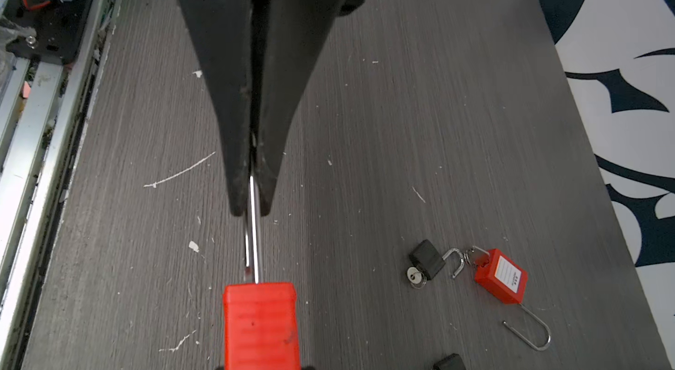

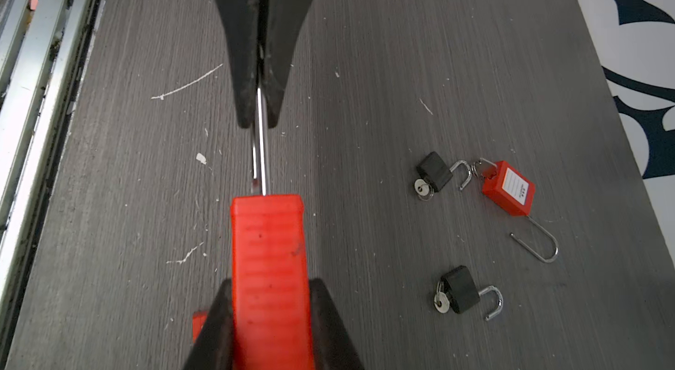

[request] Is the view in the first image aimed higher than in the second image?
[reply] yes
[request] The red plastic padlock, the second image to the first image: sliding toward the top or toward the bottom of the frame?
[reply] toward the bottom
